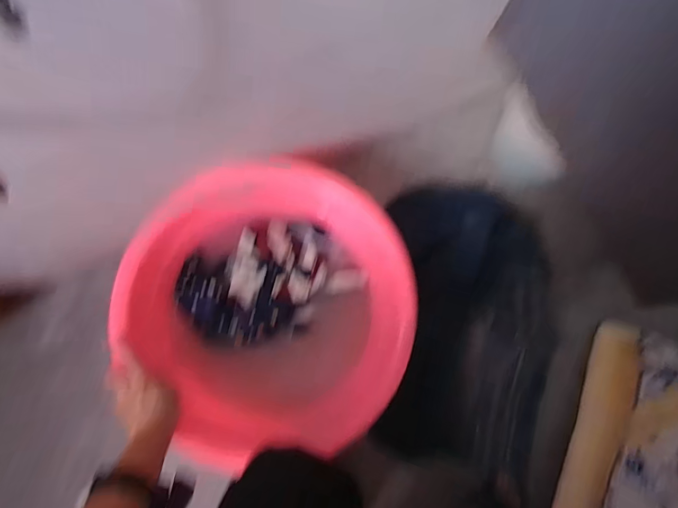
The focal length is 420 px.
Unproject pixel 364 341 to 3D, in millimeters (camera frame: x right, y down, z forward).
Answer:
(47, 168, 807)

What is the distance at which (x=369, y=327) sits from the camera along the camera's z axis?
31.53 inches

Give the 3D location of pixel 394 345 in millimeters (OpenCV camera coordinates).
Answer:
(91, 150, 692)

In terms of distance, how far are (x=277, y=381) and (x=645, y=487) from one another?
0.658m

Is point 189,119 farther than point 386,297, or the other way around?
point 386,297

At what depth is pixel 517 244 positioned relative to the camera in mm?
865

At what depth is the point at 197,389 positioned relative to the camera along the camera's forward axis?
77.8cm

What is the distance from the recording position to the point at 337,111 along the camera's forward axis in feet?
2.625

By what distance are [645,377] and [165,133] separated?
2.969 feet

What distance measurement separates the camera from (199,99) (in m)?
0.640

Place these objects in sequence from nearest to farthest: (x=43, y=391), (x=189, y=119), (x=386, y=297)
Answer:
1. (x=189, y=119)
2. (x=386, y=297)
3. (x=43, y=391)

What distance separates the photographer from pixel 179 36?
580 millimetres

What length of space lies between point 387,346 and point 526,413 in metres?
0.359

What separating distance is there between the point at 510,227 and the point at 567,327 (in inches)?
9.25

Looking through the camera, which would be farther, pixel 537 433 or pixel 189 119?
pixel 537 433

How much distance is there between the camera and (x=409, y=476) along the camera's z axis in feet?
2.723

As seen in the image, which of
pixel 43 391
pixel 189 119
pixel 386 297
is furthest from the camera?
pixel 43 391

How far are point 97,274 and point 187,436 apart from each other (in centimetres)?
36.3

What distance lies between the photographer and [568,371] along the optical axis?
85.9cm

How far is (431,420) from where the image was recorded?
2.835 feet

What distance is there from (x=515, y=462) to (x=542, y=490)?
61mm

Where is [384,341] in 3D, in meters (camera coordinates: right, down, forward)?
(0.078, 0.152, 0.732)

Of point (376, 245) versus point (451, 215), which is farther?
point (451, 215)
